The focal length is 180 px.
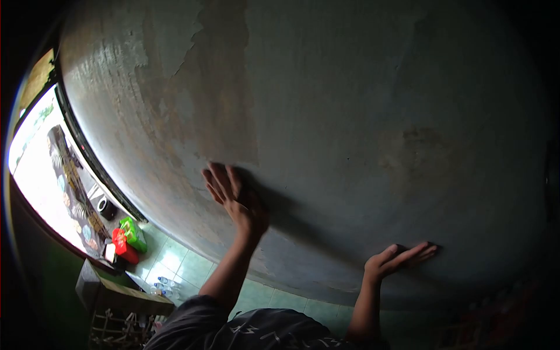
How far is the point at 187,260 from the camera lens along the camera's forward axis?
54.38 inches

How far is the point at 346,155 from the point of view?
0.657 feet

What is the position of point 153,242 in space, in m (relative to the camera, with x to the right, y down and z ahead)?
(-1.278, 0.600, 1.352)

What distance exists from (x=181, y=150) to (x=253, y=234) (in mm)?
219

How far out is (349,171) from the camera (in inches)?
8.50

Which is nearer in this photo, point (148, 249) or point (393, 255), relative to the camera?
point (393, 255)

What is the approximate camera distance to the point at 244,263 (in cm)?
36.8

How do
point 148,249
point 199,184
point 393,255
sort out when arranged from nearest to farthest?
point 393,255 → point 199,184 → point 148,249

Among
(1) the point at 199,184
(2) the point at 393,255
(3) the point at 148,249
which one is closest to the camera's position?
(2) the point at 393,255

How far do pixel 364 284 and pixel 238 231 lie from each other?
0.32 meters

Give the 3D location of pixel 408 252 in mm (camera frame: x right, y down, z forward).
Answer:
(257, 147, 282)

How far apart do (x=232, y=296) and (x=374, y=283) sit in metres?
0.34

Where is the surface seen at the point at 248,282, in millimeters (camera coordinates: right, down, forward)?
(-288, 831, 1296)

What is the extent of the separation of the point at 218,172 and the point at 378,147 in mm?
246

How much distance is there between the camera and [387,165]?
0.613 ft

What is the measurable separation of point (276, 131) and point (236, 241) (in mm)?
252

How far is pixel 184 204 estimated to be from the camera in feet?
1.73

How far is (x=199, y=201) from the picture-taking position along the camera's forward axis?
18.09 inches

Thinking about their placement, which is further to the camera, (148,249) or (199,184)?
(148,249)

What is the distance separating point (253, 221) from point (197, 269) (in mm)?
1455

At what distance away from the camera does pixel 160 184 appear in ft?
1.62

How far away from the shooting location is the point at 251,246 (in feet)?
1.16
